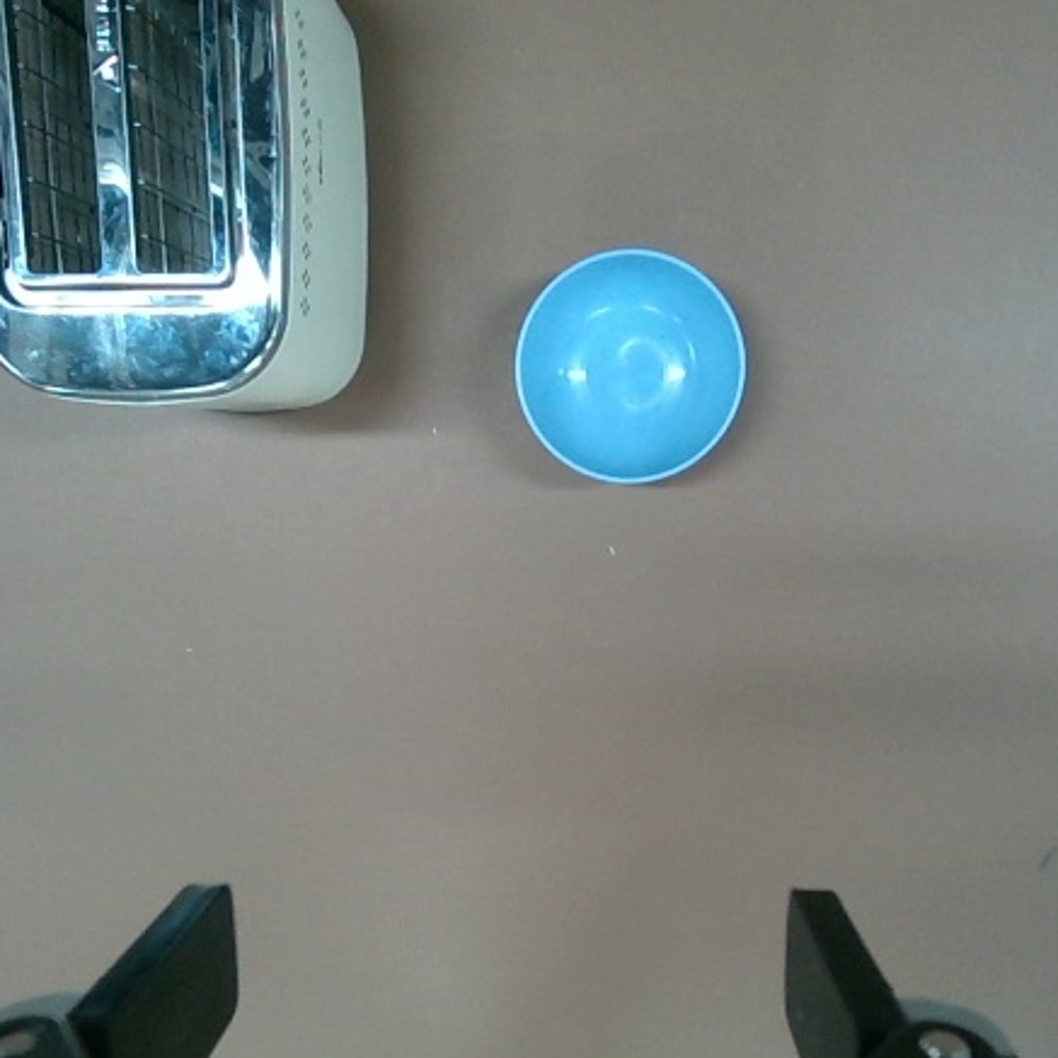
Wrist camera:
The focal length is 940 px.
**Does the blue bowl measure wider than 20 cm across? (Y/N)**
N

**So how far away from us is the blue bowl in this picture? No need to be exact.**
59 cm

